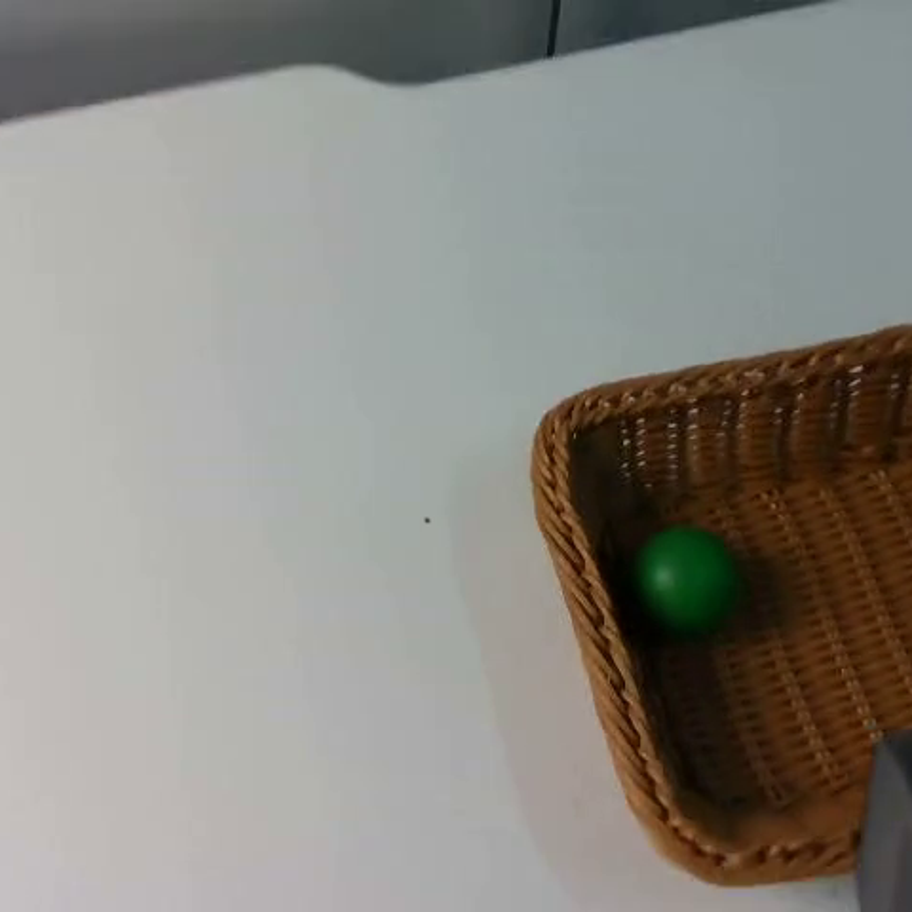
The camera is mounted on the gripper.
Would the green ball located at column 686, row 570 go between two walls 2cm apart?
No.
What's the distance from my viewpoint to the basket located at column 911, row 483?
Approximately 51.0cm.
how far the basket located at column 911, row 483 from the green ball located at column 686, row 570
Approximately 12.7cm.
